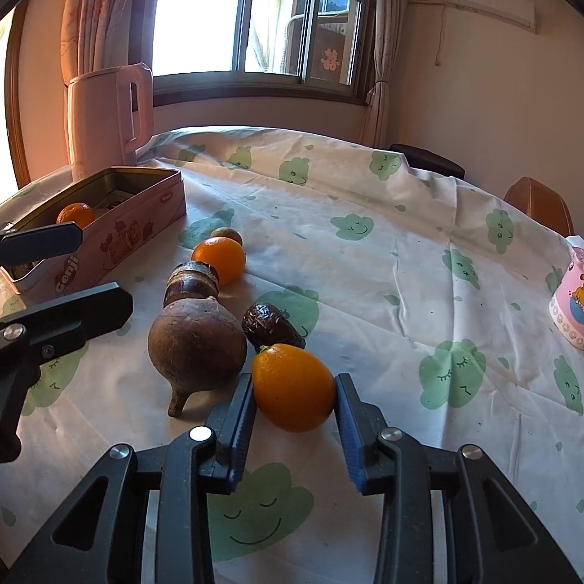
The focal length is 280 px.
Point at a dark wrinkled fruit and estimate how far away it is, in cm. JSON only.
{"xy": [266, 327], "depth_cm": 13.5}
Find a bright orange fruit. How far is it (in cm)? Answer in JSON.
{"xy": [81, 214], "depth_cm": 21.1}
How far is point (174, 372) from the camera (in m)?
0.111
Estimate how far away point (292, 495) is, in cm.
10.4
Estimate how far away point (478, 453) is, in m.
0.061
